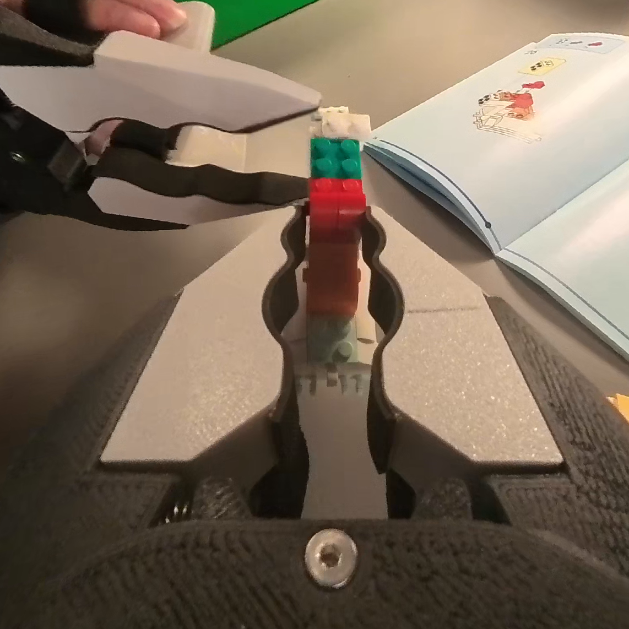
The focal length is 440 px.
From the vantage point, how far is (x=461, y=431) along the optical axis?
70mm

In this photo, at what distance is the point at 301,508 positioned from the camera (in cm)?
18.3

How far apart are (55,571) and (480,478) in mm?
55

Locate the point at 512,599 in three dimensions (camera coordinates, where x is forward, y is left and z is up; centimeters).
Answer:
(5.1, -2.1, -2.9)

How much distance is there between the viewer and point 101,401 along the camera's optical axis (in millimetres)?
78

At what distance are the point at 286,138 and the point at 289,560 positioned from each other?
0.940 feet

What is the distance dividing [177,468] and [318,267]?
84mm

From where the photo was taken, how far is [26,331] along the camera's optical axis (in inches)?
9.86

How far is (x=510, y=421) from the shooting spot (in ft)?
0.234

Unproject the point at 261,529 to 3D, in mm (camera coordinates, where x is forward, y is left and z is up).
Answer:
(57, 6, -25)

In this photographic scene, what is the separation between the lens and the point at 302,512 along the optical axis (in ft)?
0.599

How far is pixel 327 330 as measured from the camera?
147 mm

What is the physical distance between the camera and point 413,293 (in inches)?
3.76

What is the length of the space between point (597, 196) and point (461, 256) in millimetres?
83

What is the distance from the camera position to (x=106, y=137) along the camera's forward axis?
0.630 feet

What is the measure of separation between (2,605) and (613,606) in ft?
0.218

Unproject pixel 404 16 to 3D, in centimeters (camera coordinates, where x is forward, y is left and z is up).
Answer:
(35.5, -8.0, 26.6)
